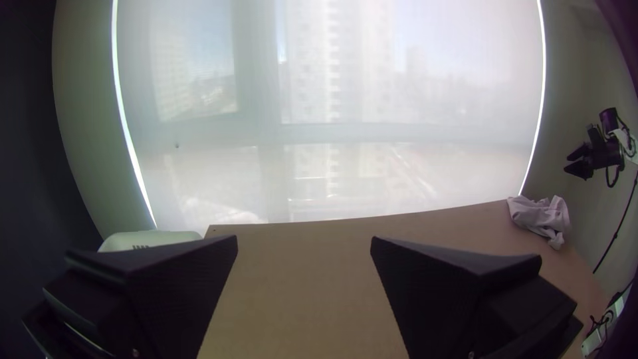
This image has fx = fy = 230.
What distance separates the point at (452, 241) from the camera?
Answer:
505 mm.
At what distance from the camera does the point at (387, 20) appear?
Answer:
561 mm.
In terms of distance from the camera, does the point at (110, 165) exceed the point at (269, 36)?
Answer:
Yes.
Please tell me the depth of the point at (211, 106) as seen from the camera.
Answer:
675 mm.
Is it the point at (363, 162) or the point at (391, 328) that's closer to the camera?
Answer:
The point at (391, 328).
How far off is the point at (452, 241) from the point at (387, 20)?
Answer:
690 mm.
what is distance between the point at (363, 162) and the point at (211, 106)
Answer:
560 mm.
